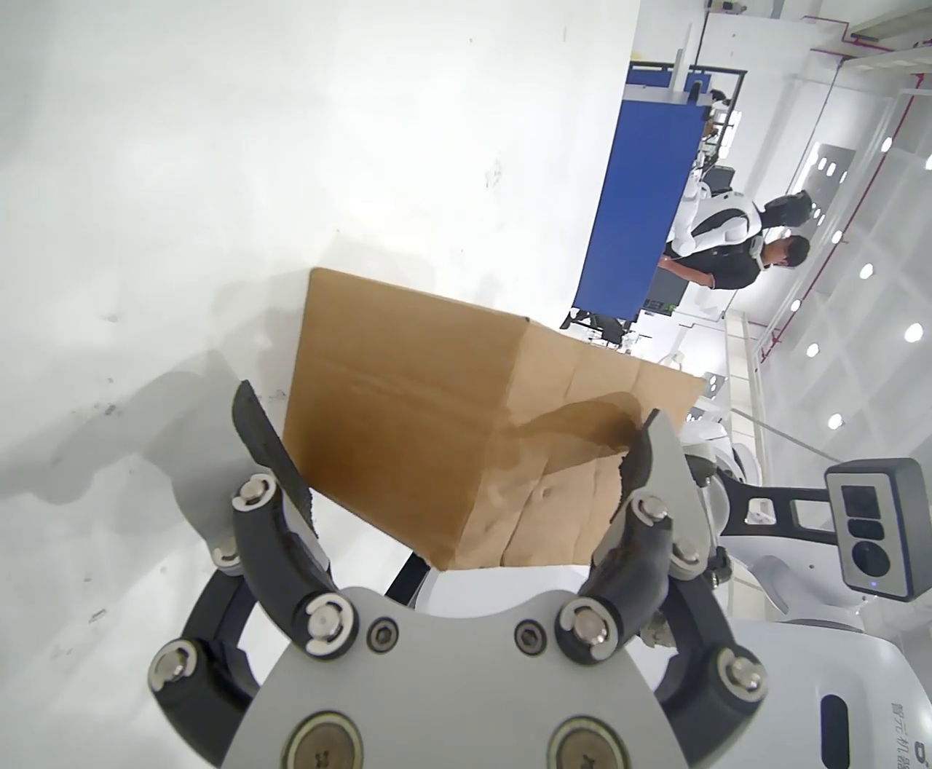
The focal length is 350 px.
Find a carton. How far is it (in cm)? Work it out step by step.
Position in the image: (409, 409)
Edges: (448, 570), (511, 313)
Size in pixels = √((511 − 448)² + (570 − 313)²) = 265 px
Physical size ≈ 7.9 cm
Distance from the camera = focal length × physical size / size in pixels = 350 × 7.9 / 265 = 10.4 cm
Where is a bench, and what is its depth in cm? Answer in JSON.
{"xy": [132, 351], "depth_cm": 8.1}
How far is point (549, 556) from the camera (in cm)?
13.8
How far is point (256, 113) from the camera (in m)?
0.087
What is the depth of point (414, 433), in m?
0.109
